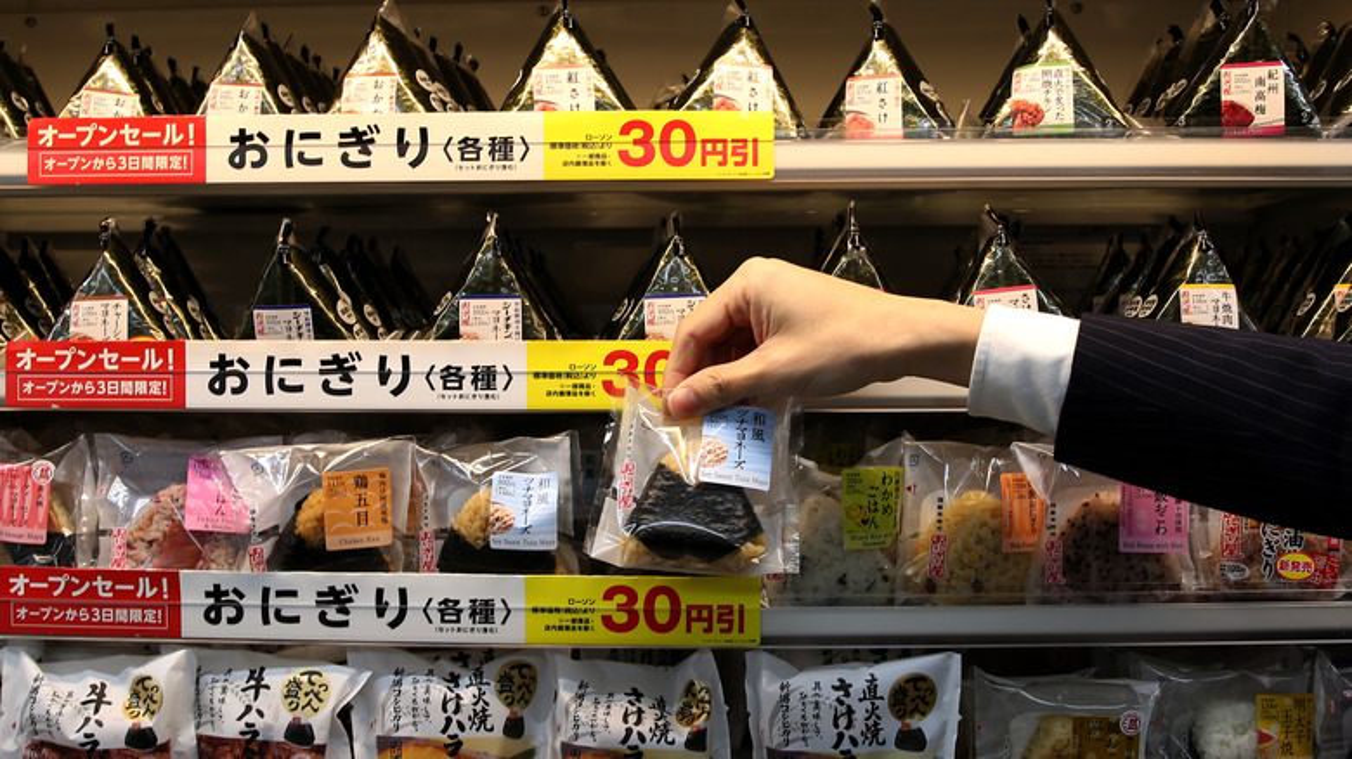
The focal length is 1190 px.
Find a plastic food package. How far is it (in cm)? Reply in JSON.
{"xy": [697, 489], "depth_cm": 70.5}
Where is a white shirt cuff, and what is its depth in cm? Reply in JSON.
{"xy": [1023, 368], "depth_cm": 61.0}
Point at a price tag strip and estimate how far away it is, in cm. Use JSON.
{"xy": [403, 148], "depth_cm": 73.8}
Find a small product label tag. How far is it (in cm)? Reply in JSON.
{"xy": [737, 447], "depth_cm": 70.1}
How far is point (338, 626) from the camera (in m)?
0.750
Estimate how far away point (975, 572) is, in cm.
76.8
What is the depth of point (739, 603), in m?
0.725
